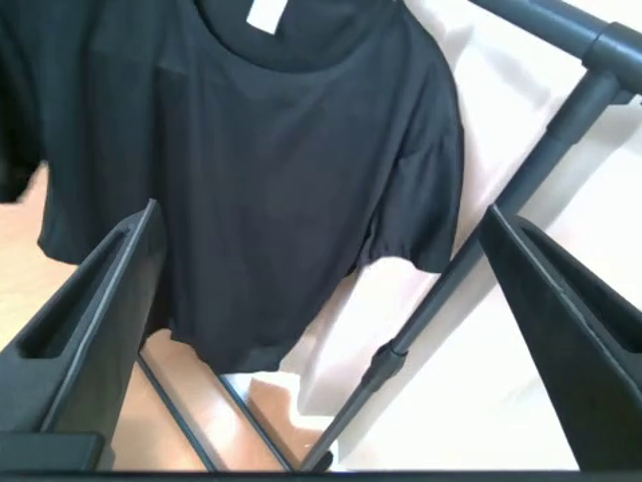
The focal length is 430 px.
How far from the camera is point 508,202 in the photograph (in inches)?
13.15

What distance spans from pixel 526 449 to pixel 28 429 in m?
0.78

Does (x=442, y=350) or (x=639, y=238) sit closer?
(x=639, y=238)

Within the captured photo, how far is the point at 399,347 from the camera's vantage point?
48.9 centimetres

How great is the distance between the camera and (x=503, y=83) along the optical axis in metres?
0.50

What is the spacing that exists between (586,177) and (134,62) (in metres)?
0.49

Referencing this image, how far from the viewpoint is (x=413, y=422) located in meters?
0.89

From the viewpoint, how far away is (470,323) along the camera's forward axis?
2.178 ft

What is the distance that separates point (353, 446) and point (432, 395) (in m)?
0.42

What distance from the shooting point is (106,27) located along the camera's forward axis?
0.43 m

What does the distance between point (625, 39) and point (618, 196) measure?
25.0cm

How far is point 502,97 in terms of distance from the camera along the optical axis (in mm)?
509

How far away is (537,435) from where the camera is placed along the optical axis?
2.186 feet

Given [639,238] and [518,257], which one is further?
[639,238]

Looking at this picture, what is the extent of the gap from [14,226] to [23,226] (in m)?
0.03

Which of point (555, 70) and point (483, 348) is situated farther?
point (483, 348)

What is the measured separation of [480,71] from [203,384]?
1.08 m

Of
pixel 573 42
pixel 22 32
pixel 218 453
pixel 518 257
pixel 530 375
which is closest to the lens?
pixel 518 257

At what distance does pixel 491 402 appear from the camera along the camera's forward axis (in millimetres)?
720

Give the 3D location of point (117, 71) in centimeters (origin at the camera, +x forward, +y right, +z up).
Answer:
(45.6, -22.3, 18.6)

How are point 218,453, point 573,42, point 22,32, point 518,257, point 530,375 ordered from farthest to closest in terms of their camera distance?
point 218,453
point 530,375
point 22,32
point 573,42
point 518,257

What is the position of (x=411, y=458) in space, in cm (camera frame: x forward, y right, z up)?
(95.9, 19.8, -47.9)

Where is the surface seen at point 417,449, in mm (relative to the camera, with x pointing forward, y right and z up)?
(928, 205, -442)
